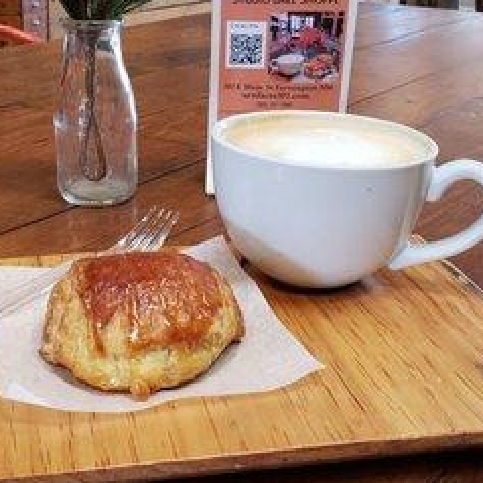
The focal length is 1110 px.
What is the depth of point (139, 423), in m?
0.476
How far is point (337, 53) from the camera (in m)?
0.745
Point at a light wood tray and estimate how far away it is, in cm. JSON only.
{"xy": [341, 408], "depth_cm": 48.9}
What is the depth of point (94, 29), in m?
0.718
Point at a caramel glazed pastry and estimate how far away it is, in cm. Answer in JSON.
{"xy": [139, 321], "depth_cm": 49.9}
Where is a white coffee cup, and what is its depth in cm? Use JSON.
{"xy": [335, 193], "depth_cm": 54.8}
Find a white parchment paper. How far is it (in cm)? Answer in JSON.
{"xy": [222, 380], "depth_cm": 50.4}
